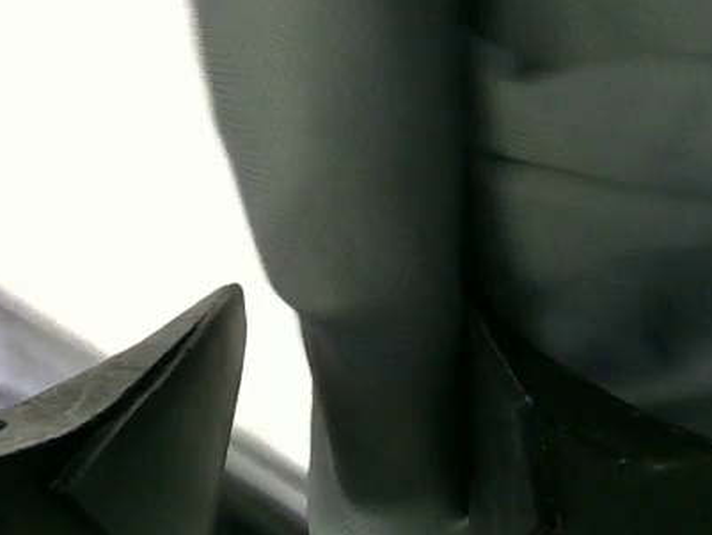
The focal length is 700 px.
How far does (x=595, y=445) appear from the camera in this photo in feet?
0.230

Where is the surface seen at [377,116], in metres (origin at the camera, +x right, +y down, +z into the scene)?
(0.003, -0.023, 0.105)

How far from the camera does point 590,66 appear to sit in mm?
99

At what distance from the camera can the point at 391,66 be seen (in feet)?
0.336

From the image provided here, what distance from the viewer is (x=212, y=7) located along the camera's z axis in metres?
0.108

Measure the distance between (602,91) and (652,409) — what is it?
5.5 cm

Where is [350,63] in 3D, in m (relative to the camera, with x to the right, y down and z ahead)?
(-0.001, -0.030, 0.101)

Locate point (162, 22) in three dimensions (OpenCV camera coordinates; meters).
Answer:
(-0.051, -0.065, 0.181)

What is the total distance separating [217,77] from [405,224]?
0.129 feet

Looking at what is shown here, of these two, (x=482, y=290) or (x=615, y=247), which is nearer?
(x=615, y=247)

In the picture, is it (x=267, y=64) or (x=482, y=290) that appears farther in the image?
(x=482, y=290)

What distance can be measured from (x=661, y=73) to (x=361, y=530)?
9.8cm

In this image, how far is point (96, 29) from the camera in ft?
0.677

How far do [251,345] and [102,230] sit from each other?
0.286 feet

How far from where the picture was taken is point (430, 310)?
12.0 cm

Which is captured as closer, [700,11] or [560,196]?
[700,11]

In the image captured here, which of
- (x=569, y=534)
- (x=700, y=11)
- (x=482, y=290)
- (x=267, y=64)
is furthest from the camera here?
(x=482, y=290)

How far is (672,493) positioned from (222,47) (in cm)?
9.1

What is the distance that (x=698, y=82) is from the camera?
0.291ft

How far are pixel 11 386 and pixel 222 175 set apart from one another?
39.9cm

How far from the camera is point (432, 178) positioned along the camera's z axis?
11.2cm

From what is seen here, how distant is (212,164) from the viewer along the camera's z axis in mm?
194

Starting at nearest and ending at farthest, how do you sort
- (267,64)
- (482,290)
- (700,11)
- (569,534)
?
(569,534) < (700,11) < (267,64) < (482,290)
